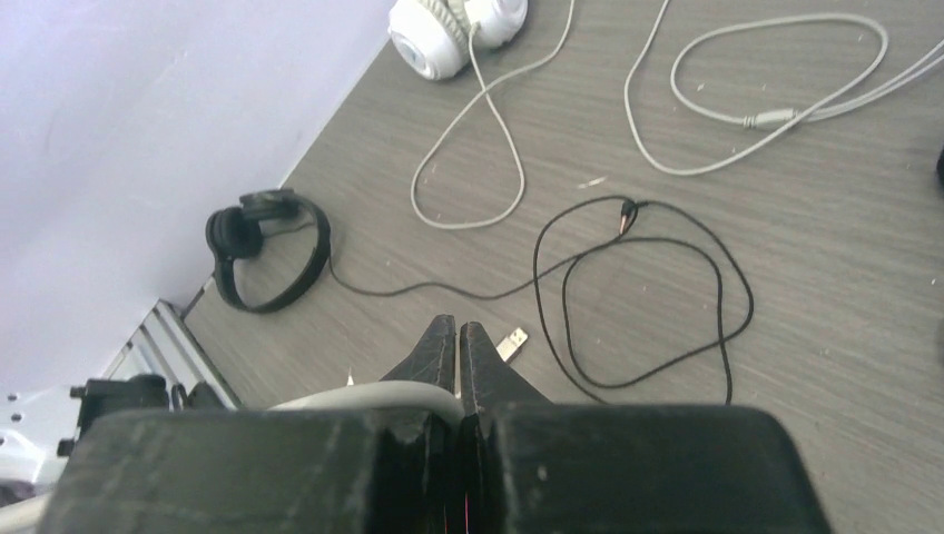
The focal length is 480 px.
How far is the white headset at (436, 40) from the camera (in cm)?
55.4
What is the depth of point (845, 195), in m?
0.325
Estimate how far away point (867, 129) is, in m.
0.336
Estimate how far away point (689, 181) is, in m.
0.384
